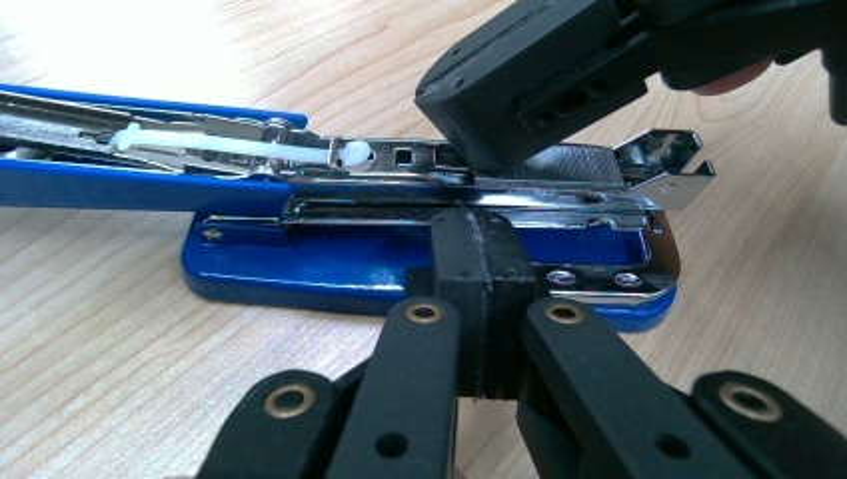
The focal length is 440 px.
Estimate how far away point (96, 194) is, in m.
0.096
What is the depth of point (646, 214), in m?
0.112
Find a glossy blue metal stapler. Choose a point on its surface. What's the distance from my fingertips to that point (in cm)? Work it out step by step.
Where the fingertips would meet: at (460, 268), depth ≈ 11.4 cm
Glossy blue metal stapler: at (312, 204), depth ≈ 10.6 cm
Forward = object depth − fingertip depth = 10.6 − 11.4 = -0.8 cm
Right of the fingertips ≈ -3.7 cm
Down from the fingertips ≈ -1.6 cm
Total distance = √(forward² + right² + down²) = √((-0.8)² + (-3.7)² + (-1.6)²) = 4.1 cm
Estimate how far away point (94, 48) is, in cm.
16.6
